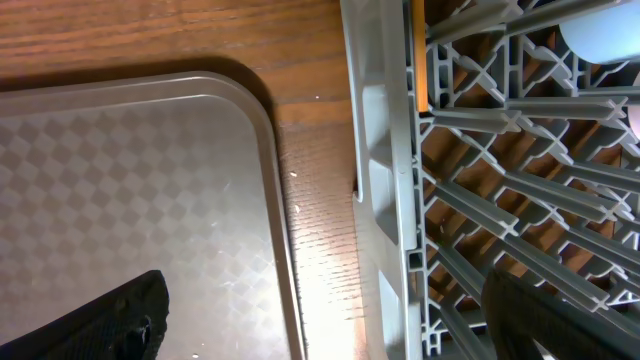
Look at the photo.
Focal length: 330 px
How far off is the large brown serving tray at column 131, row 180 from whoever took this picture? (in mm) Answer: 237 mm
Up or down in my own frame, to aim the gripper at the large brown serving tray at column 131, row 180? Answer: down
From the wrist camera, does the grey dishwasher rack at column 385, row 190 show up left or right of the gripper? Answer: right
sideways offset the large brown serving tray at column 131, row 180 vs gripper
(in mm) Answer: left by 137 mm
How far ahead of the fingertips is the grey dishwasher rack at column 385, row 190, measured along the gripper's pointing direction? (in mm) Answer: 78 mm
